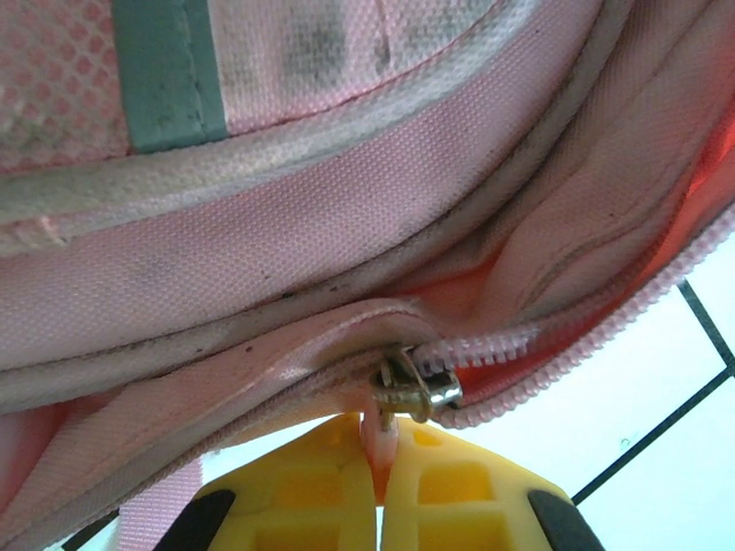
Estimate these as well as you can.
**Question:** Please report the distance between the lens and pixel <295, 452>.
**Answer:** 76 mm, roughly.

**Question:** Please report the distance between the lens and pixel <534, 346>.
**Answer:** 71 mm, roughly.

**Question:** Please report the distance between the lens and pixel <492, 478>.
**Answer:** 69 mm, roughly.

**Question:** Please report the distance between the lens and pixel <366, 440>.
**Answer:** 80 mm, roughly.

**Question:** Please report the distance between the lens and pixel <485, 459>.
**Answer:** 73 mm, roughly.

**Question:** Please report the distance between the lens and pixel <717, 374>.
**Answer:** 151 mm, roughly.

